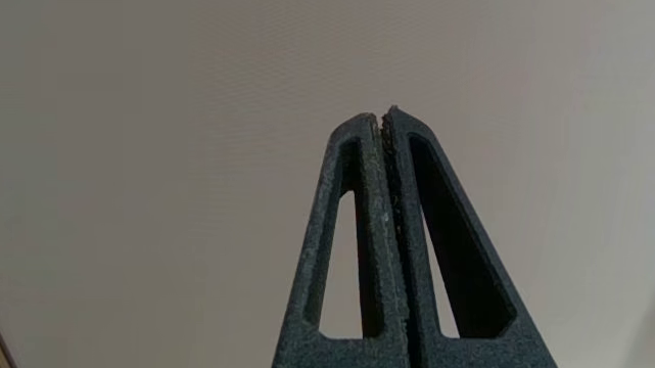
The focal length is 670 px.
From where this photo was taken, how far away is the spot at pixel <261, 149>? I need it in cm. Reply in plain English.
Looks like 59.6 centimeters.
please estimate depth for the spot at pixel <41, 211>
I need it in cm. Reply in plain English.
Around 67.1 centimeters.
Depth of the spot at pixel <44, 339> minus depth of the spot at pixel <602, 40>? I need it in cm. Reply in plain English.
The spot at pixel <44, 339> is 29.2 centimeters farther back.
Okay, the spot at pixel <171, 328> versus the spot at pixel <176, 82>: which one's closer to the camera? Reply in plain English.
The spot at pixel <176, 82> is closest.
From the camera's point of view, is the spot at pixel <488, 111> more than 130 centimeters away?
No
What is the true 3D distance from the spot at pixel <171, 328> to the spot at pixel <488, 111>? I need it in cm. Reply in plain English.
About 43.3 centimeters.
